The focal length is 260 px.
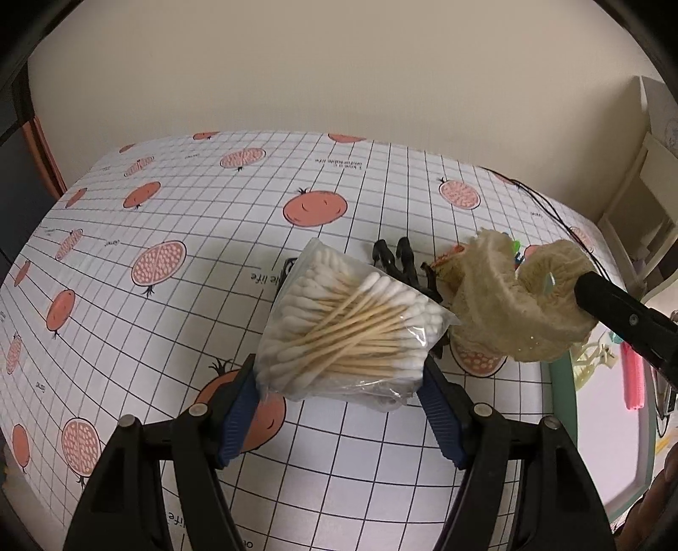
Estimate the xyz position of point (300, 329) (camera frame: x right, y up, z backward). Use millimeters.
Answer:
(-15, -15, -100)

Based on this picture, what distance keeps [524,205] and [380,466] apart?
0.407 meters

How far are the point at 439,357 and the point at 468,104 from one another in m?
0.439

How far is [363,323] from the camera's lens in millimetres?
102

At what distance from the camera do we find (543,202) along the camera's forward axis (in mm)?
332

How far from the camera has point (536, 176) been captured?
388mm

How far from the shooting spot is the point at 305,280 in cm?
11.1

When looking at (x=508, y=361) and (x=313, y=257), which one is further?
(x=508, y=361)

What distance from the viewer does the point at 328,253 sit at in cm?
11.8

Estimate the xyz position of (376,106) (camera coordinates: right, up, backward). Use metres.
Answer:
(0.071, 0.339, -0.386)

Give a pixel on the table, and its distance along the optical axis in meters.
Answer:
(169, 211), 0.271 meters

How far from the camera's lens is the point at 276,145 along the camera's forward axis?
14.24 inches

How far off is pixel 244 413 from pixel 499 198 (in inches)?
15.94

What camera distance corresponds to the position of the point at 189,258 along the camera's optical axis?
0.751 ft

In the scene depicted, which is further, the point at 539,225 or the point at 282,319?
the point at 539,225

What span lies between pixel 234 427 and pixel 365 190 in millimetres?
288

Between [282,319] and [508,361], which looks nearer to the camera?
[282,319]

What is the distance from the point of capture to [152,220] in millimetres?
263
